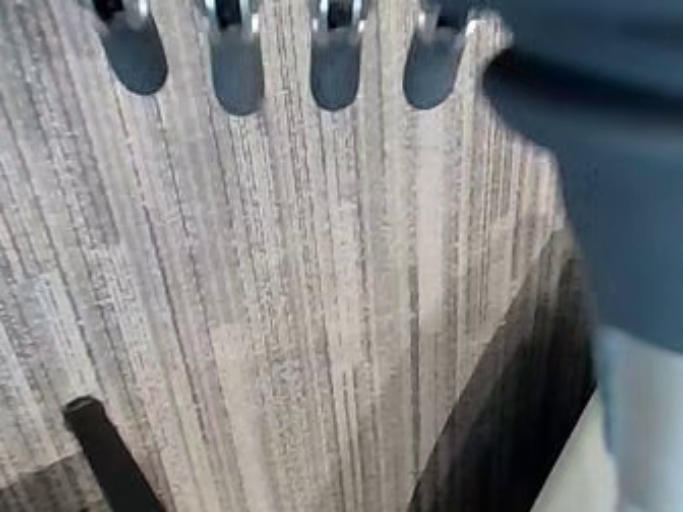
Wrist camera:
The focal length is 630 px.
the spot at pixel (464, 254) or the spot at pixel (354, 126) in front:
the spot at pixel (354, 126)
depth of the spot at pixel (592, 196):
68 mm
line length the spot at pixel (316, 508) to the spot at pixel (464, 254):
323 mm
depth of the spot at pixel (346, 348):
635 mm
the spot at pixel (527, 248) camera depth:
793 mm
